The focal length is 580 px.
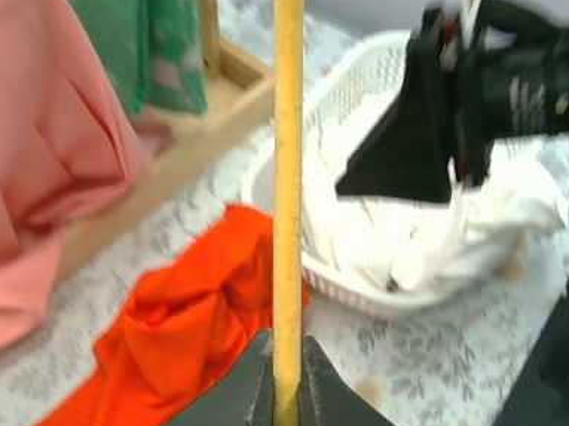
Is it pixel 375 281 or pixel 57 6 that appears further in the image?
pixel 375 281

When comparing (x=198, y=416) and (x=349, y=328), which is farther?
(x=349, y=328)

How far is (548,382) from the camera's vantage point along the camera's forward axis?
0.563 metres

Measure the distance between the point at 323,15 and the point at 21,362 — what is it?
66.6cm

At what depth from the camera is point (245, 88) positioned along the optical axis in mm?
778

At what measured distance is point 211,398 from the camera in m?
0.095

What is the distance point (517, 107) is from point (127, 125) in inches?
13.23

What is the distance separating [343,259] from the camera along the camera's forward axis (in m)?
0.586

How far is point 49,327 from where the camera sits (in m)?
0.587

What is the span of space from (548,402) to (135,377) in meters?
0.399

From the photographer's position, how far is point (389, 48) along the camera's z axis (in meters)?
0.735

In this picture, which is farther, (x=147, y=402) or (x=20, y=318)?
(x=20, y=318)

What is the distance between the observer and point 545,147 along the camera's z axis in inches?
29.52

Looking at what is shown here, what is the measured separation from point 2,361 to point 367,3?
67.9cm

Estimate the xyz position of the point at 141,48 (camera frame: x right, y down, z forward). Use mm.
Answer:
(-133, -153, 562)

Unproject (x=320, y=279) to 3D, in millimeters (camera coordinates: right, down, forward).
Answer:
(34, 64, 552)

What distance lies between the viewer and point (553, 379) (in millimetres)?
563

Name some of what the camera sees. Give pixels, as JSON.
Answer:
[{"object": "hanger", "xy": [290, 135]}]
